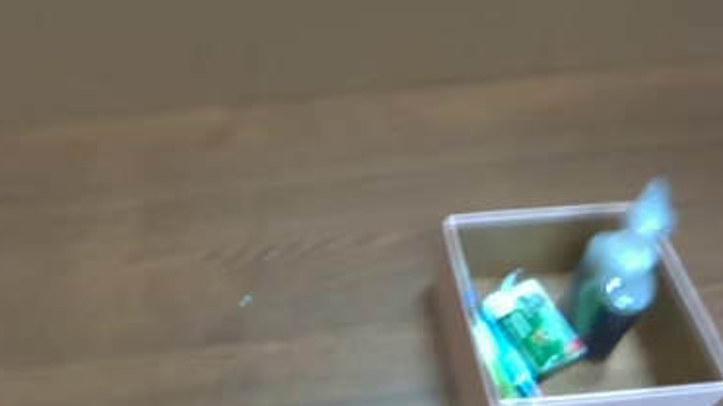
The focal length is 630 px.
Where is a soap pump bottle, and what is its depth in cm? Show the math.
Position in the image: (611, 296)
Edge pixels: (587, 349), (660, 179)
Size in pixels = sqrt((660 - 587)**2 + (349 - 179)**2) = 185 px
Real size ~ 16.3 cm
Depth = focal length * real size / size in pixels = 630 * 16.3 / 185 = 55.5 cm
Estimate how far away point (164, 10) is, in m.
0.726
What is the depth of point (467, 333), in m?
0.525
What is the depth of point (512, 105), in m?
0.820
